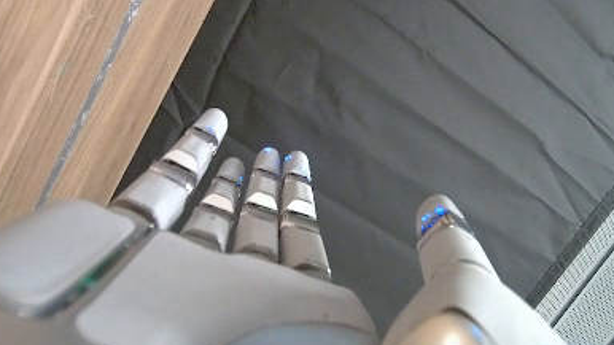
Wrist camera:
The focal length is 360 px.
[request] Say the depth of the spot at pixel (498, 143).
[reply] Around 65.6 cm
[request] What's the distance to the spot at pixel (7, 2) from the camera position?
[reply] Around 19.2 cm
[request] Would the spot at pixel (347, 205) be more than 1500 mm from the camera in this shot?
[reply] No
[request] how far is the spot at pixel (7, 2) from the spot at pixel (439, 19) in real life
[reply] Around 58.1 cm
